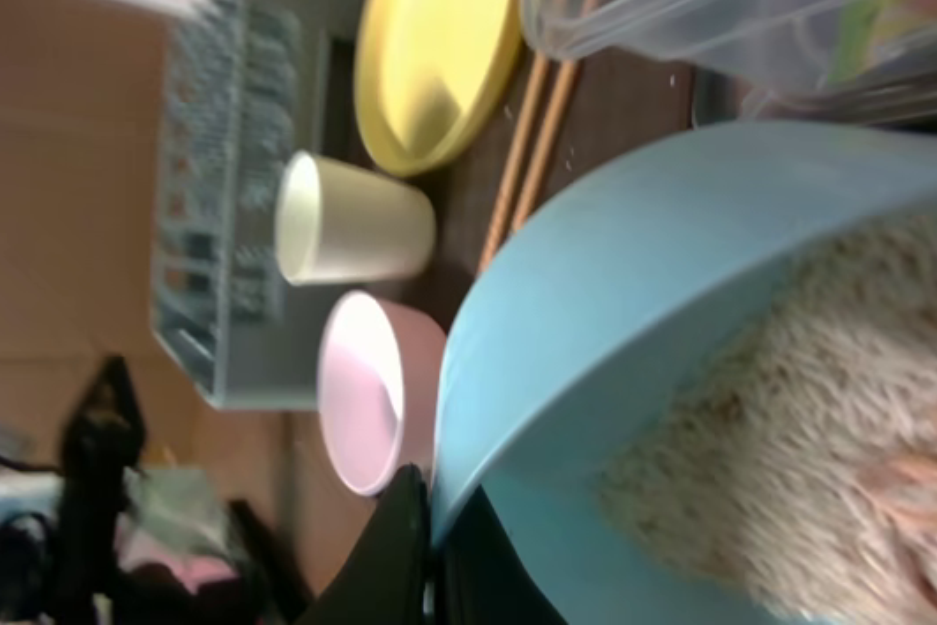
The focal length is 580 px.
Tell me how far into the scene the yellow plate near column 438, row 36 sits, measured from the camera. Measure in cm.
About 36.5 centimeters.
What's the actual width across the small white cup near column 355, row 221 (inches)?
About 2.7 inches.
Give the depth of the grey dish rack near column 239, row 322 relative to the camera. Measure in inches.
About 17.9 inches.
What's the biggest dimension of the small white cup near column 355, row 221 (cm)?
About 10.4 centimeters.
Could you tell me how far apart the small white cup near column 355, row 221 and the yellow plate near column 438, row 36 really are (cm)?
About 13.9 centimeters.
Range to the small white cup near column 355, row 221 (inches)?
About 12.8 inches.
